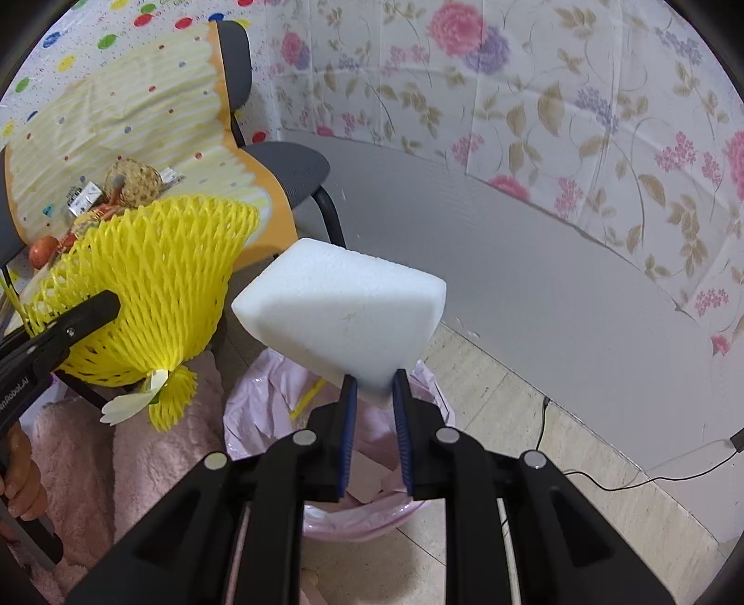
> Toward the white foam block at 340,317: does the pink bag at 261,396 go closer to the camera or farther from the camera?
closer
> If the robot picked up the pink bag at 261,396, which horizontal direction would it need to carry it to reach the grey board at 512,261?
right
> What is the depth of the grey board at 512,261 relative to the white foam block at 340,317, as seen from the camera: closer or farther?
farther
